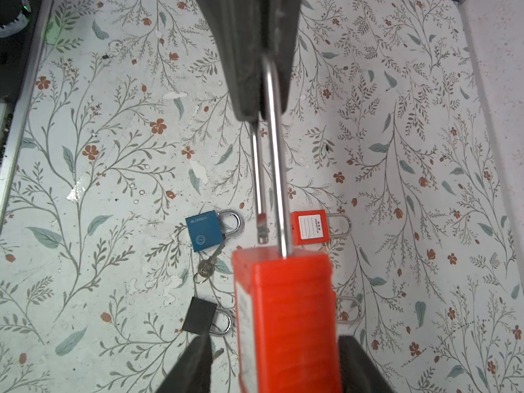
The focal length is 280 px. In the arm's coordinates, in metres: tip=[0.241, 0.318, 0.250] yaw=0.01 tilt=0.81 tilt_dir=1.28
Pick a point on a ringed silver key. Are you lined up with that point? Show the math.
Ringed silver key: at (208, 266)
Going straight down, the gripper lands at: (271, 351)
Offset right in the picture: about -0.005 m
Offset up in the picture: about 0.040 m
Picture right, in the arm's axes = (cos(yaw), sin(yaw)) = (cos(0.01), sin(0.01)) = (1.000, 0.010)
Picture up, in the arm's axes = (-sin(yaw), cos(yaw)) = (-0.010, 1.000)
Move = offset right * picture right + offset up * picture up = -0.005 * (1.000, 0.010) + 0.040 * (-0.010, 1.000) = (-0.005, 0.040) m
New position = tip + move = (0.241, 0.318) + (-0.005, 0.040) = (0.236, 0.358) m
Distance to move = sqrt((-0.005)^2 + 0.040^2) = 0.040 m
Lined up (within 0.02 m)? 0.040 >= 0.02, so no
